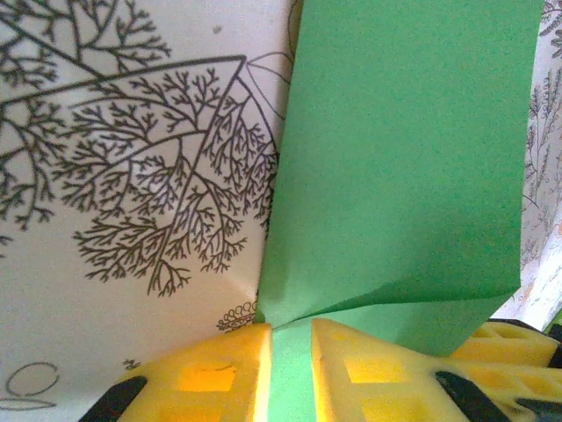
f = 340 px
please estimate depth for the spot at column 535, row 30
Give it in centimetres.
Depth: 10.6cm.
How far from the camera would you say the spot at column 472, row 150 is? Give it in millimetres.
Roughly 110mm from the viewpoint.
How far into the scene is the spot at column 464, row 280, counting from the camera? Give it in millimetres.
Approximately 124mm.
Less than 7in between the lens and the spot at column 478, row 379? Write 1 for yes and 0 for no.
1
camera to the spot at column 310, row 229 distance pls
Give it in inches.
It's roughly 3.4in from the lens.
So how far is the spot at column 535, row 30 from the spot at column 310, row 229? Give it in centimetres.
Just about 9.7cm.
